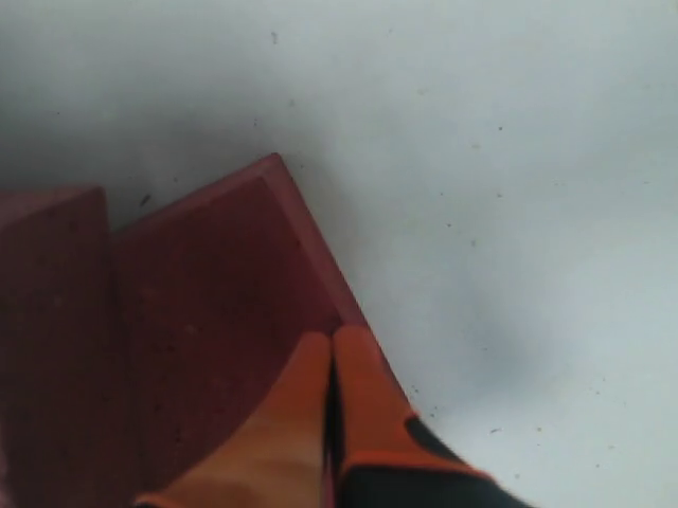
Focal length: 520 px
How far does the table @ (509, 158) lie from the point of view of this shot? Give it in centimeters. 18.0 cm
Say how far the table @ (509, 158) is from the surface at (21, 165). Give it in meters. 0.162 m
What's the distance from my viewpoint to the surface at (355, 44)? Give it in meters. 0.170 m
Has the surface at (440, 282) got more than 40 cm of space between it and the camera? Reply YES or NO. NO
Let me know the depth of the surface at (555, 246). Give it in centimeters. 18.8 cm
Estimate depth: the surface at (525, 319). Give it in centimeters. 19.3 cm
